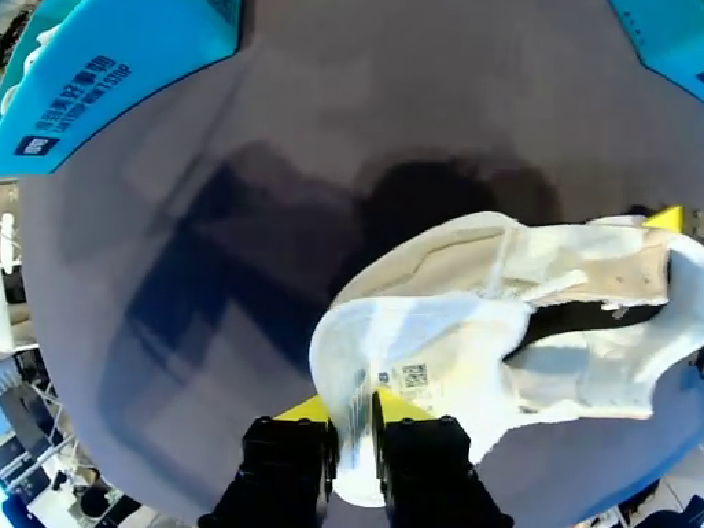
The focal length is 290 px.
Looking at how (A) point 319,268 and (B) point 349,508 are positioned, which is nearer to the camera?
(A) point 319,268

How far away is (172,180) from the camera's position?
20.5 centimetres

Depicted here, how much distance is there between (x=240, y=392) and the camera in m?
0.224

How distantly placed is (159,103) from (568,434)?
507 mm

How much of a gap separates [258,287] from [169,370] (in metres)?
0.147

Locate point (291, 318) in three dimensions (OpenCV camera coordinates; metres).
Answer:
(-0.044, 0.040, 0.207)

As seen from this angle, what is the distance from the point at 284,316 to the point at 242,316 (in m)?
0.036

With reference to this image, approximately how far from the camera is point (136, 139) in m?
0.205

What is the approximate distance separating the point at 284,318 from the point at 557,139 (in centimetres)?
24.8

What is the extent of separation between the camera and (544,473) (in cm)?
19.8

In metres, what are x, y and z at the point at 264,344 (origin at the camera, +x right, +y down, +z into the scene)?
(-0.069, 0.063, 0.213)

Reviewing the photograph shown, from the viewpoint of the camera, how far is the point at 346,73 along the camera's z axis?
17.7cm

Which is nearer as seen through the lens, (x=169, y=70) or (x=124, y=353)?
(x=169, y=70)

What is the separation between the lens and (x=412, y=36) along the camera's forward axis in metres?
0.166

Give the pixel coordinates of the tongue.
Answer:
[415, 355]

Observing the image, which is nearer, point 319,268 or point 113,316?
point 319,268

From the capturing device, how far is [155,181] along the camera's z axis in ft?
0.681

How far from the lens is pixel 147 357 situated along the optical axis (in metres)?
0.238
